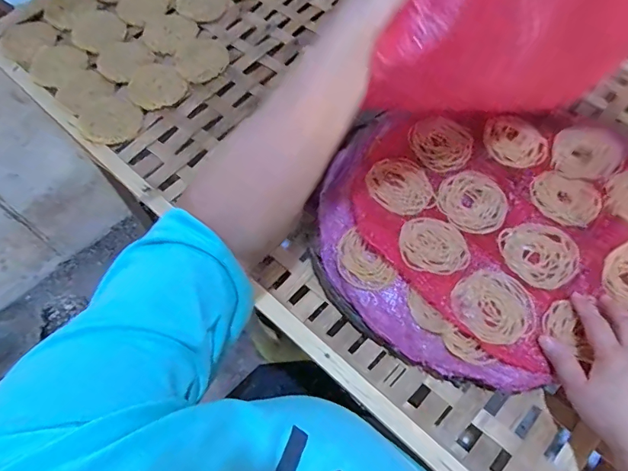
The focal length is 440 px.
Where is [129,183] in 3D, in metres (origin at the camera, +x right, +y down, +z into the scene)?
(-0.227, -0.064, 0.541)

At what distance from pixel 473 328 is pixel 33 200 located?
1.401 m

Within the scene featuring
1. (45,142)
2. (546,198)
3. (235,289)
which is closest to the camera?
(235,289)

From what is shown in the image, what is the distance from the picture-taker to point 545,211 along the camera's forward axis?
1.617ft

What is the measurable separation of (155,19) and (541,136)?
0.577 m

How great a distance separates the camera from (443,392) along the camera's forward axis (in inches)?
16.78

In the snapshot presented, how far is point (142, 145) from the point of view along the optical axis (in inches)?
22.86

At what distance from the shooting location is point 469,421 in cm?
41.5

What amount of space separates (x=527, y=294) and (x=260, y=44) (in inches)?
19.86

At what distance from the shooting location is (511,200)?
1.650ft

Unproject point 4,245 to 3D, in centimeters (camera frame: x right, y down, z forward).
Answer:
(-97.4, 3.2, 138.5)

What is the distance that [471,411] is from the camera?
1.373 ft

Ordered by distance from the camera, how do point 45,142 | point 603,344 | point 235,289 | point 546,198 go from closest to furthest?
point 235,289 < point 603,344 < point 546,198 < point 45,142

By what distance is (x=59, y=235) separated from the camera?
1.474 meters

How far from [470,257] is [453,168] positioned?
0.117m

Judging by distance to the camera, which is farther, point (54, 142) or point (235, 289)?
point (54, 142)

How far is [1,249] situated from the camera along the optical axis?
4.535 feet

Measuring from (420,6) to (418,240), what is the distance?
23.3 cm

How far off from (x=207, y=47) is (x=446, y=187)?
0.404 meters

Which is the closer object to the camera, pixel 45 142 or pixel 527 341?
pixel 527 341

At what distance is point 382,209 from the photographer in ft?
1.611

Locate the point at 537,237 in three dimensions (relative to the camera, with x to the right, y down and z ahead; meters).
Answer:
(0.240, 0.002, 0.473)

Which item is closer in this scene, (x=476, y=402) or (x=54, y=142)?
(x=476, y=402)
